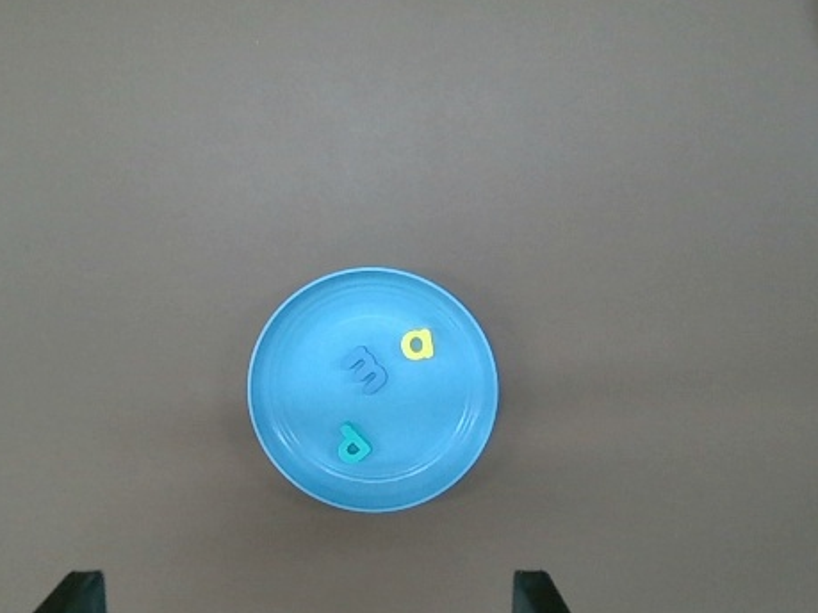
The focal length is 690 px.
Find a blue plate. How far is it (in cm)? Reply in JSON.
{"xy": [371, 384], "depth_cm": 56.3}
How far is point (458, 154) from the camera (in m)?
0.546
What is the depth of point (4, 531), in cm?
60.3
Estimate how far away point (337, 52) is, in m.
0.541
